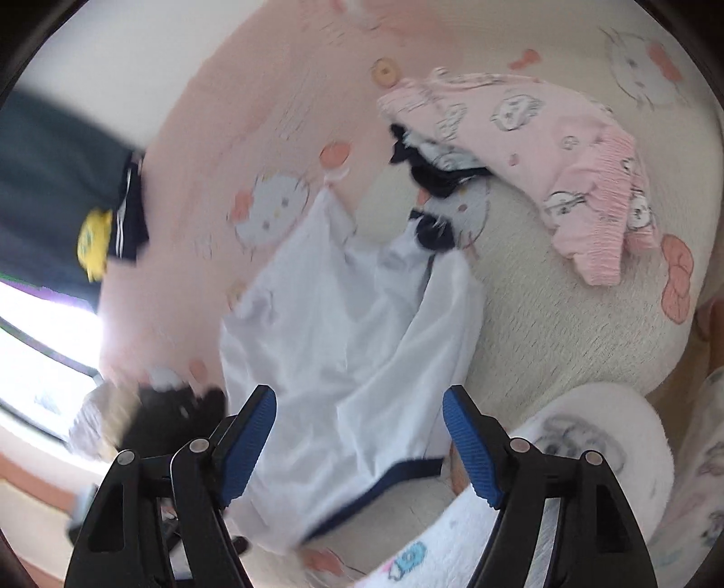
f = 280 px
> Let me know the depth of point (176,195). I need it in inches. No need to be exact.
20 inches
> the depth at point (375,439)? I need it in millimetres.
183 millimetres
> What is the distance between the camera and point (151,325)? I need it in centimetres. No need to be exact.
61 centimetres
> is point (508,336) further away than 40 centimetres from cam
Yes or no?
no
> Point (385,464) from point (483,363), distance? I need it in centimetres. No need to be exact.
10 centimetres
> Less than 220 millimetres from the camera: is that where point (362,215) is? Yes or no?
no
